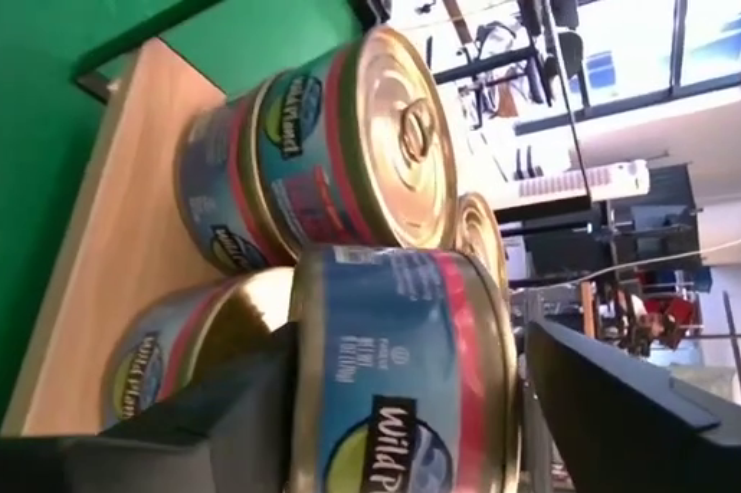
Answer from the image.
How deep is the round tin at pixel (x=353, y=141) relative to the fingertips, in the gripper's pointing direction?
Options: 3cm | 5cm
-> 5cm
Gripper needs to go left or right to reach the round tin at pixel (x=353, y=141)?
Options: right | left
-> left
In the image seen by the wrist camera, must the arm shift upward or downward to aim at the round tin at pixel (x=353, y=141)?
Options: up | down
-> up
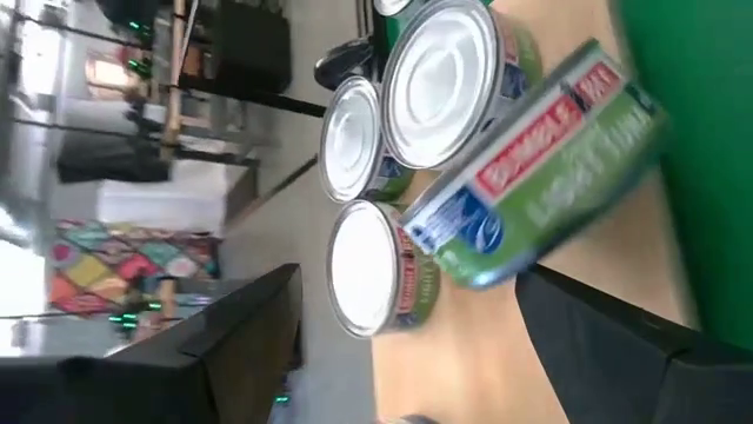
How deep is the tin at pixel (x=382, y=275) relative to the fingertips, in the gripper's pointing direction?
Options: 16cm | 9cm
-> 9cm
Gripper needs to go left or right to reach the lid at pixel (x=351, y=143)?
Options: left | right
-> left
In the image seen by the wrist camera, must the arm shift upward or downward to aim at the lid at pixel (x=351, y=143)?
Options: up | down
-> up
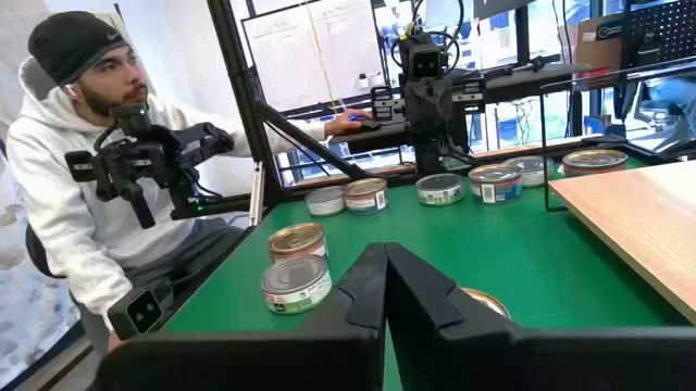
How deep is the gold-lidded tin at pixel (x=298, y=240) relative to the fingertips, in the gripper's pointing direction?
Options: 36cm | 55cm
-> 36cm
Gripper needs to go left or right to reach the gold-lidded tin at pixel (x=298, y=240)?
Options: left | right
-> left
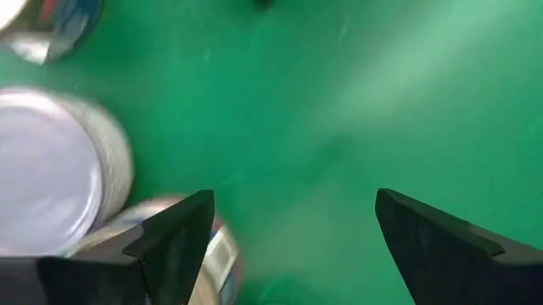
How deep is the silver-lidded tin at pixel (x=66, y=173) relative to the fingertips, in the gripper's pointing direction?
Options: 2cm | 1cm
-> 2cm
Gripper needs to go left or right to reach the silver-lidded tin at pixel (x=66, y=173)?
Options: right | left
-> left
